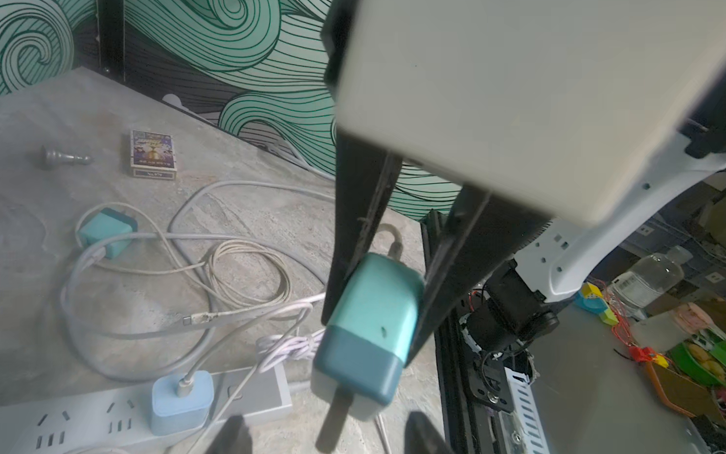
- Between point (x=169, y=200) and point (x=307, y=228), how far is it in centimeters? Leave out the unit.
= 20.7
- Find the depth of point (x=307, y=228). Report lengths in centimeters. Leave out the unit.
= 52.6
- Quick one: depth of point (x=455, y=260) in centimeters? Leave out the unit.
= 11.8
- Is point (x=260, y=319) nearer the camera than point (x=512, y=366), or is it the reverse?
= point (x=260, y=319)
- Estimate how far from the lens point (x=247, y=290) is. Report lengths in centimeters. Leave out the unit.
= 39.7
- Tell which is farther away: point (x=169, y=200) or point (x=222, y=145).
= point (x=222, y=145)
- Please compute the straight-line distance between point (x=260, y=319) and point (x=512, y=366). Report lengths in centimeters. Leave out the unit.
= 37.8
